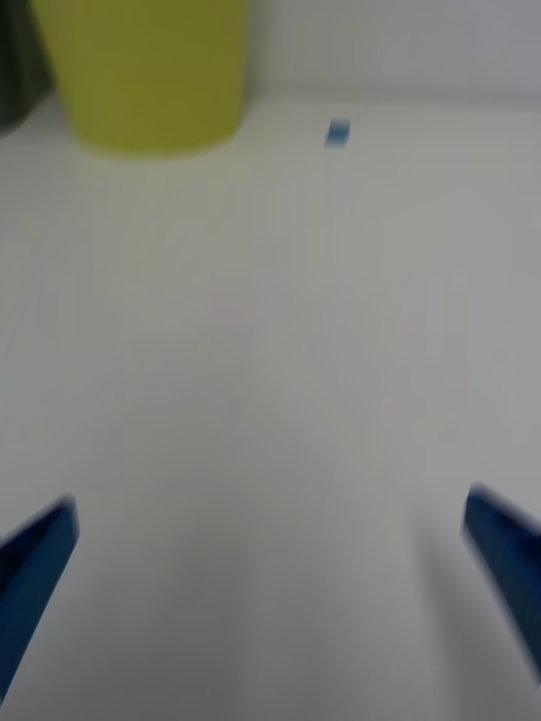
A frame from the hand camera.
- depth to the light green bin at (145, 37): 379 millimeters
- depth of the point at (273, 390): 252 millimeters
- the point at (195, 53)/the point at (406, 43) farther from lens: the point at (406, 43)
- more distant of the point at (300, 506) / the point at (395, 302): the point at (395, 302)
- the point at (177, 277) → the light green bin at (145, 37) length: 198 millimeters
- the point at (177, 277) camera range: 318 millimeters
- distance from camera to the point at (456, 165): 449 millimeters
